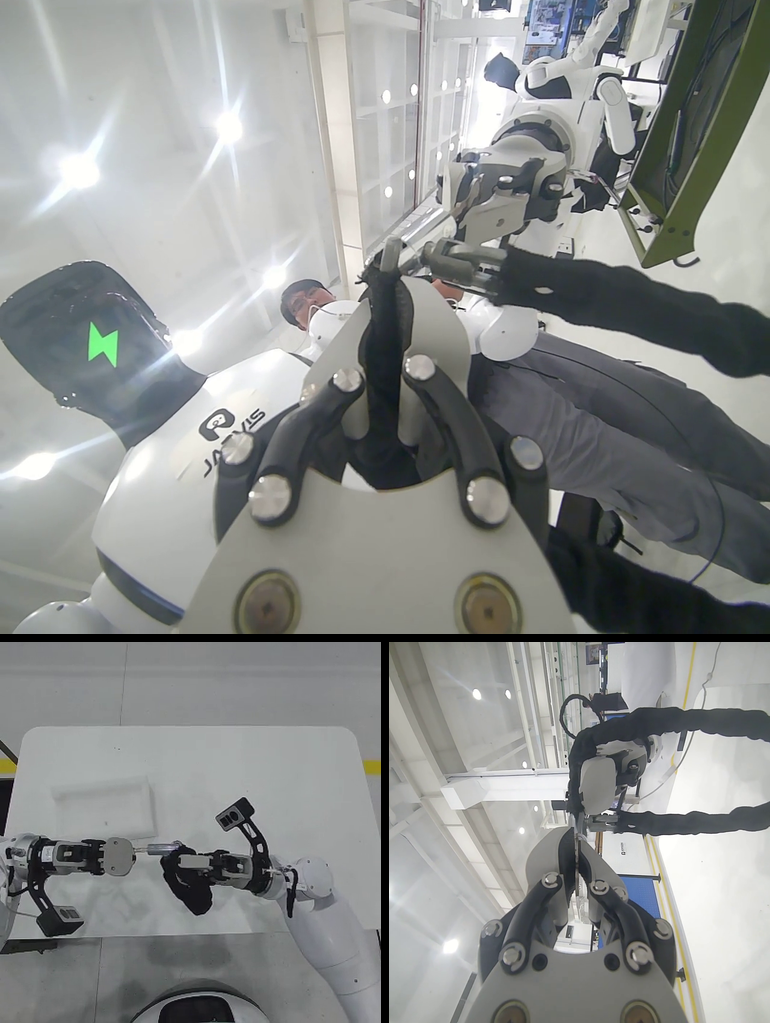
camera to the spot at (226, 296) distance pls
Around 14.0 feet.
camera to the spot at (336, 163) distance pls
Roughly 17.0 feet.
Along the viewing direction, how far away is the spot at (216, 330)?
The camera is 14.0 feet from the spot at (216, 330).
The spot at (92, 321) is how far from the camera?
1.1 feet, roughly.
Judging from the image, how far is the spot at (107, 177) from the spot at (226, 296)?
Looks like 6.4 feet.
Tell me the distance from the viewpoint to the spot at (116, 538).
0.8 feet from the camera.
